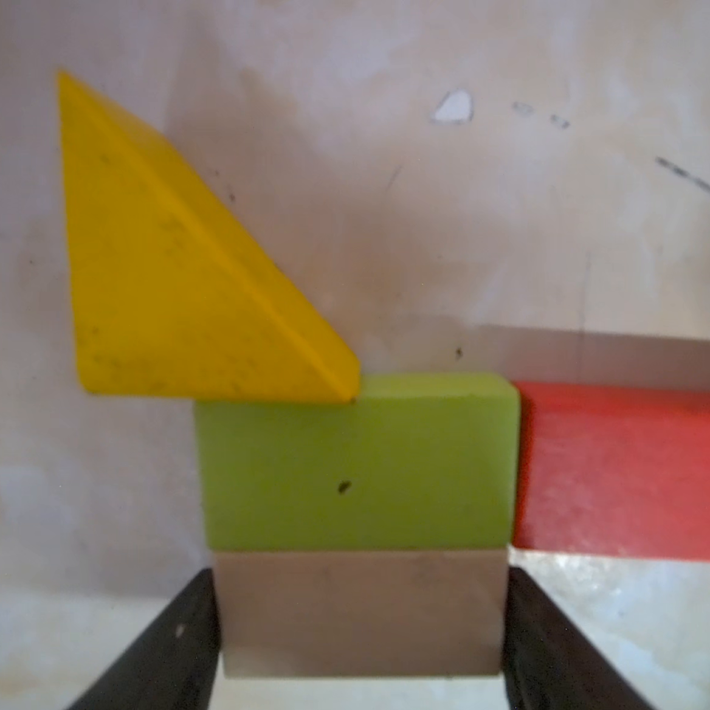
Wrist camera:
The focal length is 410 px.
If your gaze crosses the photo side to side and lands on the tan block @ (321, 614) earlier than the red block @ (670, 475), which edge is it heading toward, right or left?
right
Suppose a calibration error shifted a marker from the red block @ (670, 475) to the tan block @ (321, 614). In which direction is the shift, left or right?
left
